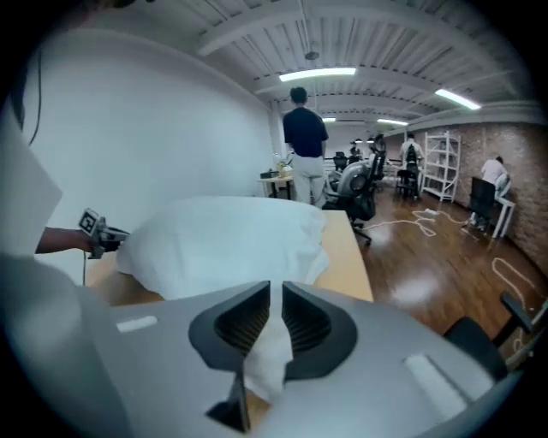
Check whether the spot at pixel (198, 151) lies at a greater depth than the spot at pixel (230, 156). Reply YES or NO.
Answer: NO.
Check whether the spot at pixel (297, 146) lies at a greater depth than the spot at pixel (229, 136). Reply YES or NO.
Answer: NO.
Check whether the spot at pixel (242, 113) lies at a greater depth than the spot at pixel (288, 134). Reply YES or NO.
Answer: YES.
What is the depth value of the spot at pixel (175, 161) (centimeters)?
Answer: 111
